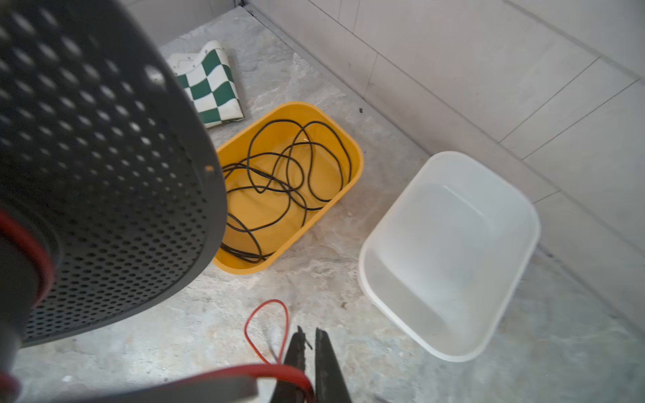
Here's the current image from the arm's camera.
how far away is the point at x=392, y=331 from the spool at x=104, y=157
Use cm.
~33.6 cm
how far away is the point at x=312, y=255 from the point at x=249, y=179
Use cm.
~15.3 cm
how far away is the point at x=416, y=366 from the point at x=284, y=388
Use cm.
~30.2 cm
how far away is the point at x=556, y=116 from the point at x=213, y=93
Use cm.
~50.0 cm
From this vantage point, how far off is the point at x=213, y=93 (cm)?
41.1 cm or so.
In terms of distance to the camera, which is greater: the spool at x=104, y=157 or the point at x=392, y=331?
Farther: the point at x=392, y=331
